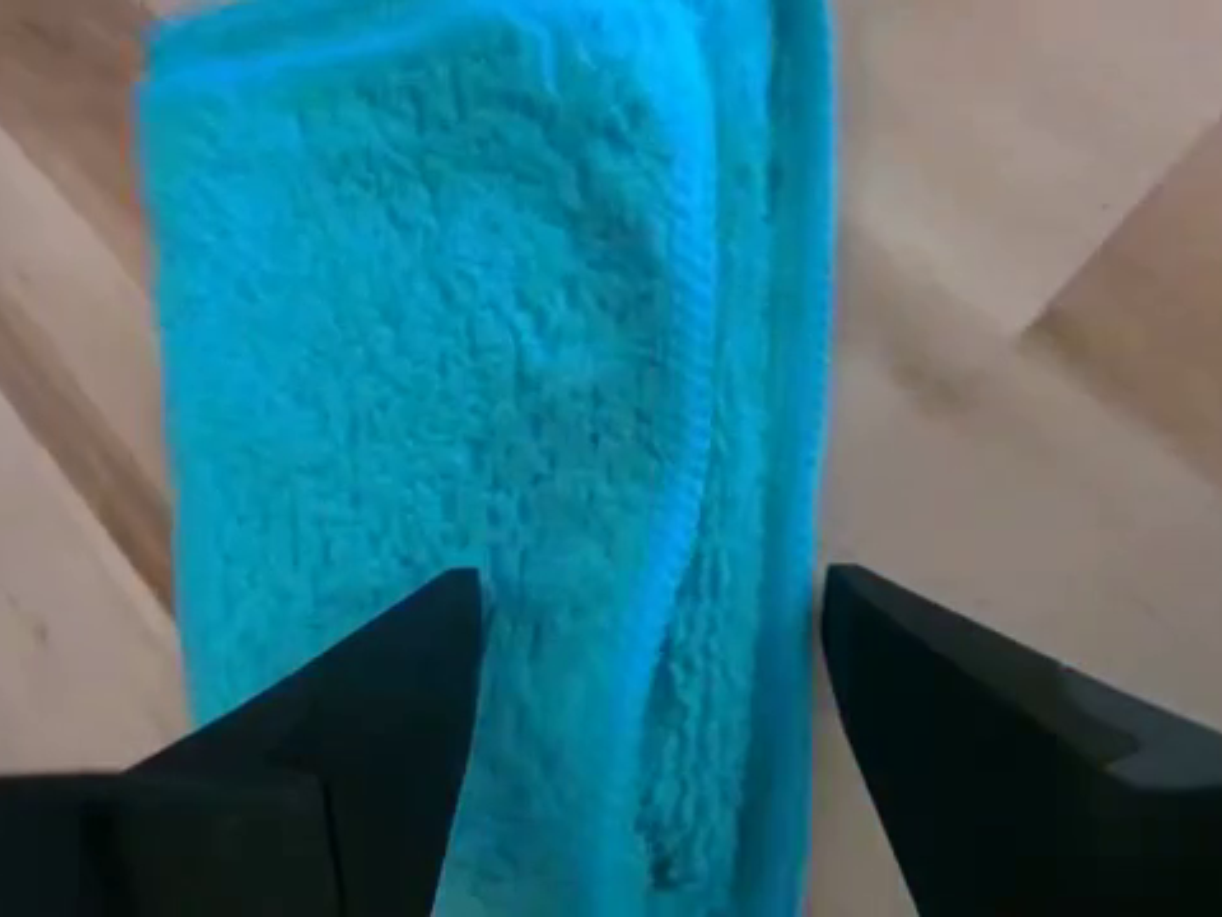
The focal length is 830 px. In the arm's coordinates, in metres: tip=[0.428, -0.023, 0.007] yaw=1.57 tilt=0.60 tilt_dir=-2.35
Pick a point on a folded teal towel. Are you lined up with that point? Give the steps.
Folded teal towel: at (495, 383)
Spot straight below the gripper: (674, 598)
Gap right in the image ≈ -0.027 m
Gap up in the image ≈ 0.031 m
Image right, in the arm's axes = (cos(yaw), sin(yaw)) = (cos(1.57), sin(1.57)) = (0.001, 1.000)
Image up, in the arm's axes = (-sin(yaw), cos(yaw)) = (-1.000, 0.001)
Move = gap right × image right + gap up × image up = -0.027 × (0.001, 1.000) + 0.031 × (-1.000, 0.001) = (-0.031, -0.027) m
New position = tip + move = (0.428, -0.023) + (-0.031, -0.027) = (0.397, -0.050) m
Length of the move = √((-0.031)² + (-0.027)²) = 0.041 m
Lined up (within 0.02 m)? 0.041 ≥ 0.02, so no
